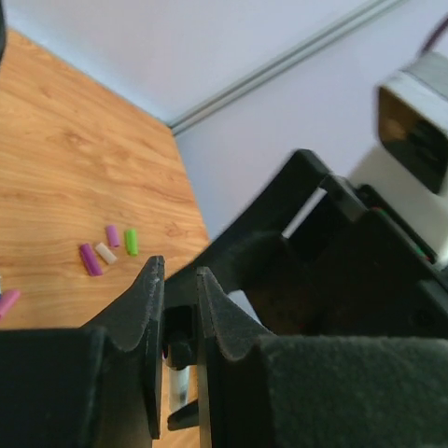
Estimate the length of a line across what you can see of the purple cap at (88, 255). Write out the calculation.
Real size ≈ 4.0 cm
Edge pixels: (83, 244), (96, 275)
Size in pixels = √((96 - 83)² + (275 - 244)²) = 34 px
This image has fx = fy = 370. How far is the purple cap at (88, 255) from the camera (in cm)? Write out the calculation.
Depth = focal length · real size / size in pixels = 370 · 4.0 / 34 = 43.5 cm
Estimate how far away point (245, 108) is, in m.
0.848
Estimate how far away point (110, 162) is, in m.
0.575
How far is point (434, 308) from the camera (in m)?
0.132
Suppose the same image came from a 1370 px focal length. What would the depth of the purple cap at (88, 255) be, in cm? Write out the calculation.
Depth = focal length · real size / size in pixels = 1370 · 4.0 / 34 = 161.2 cm
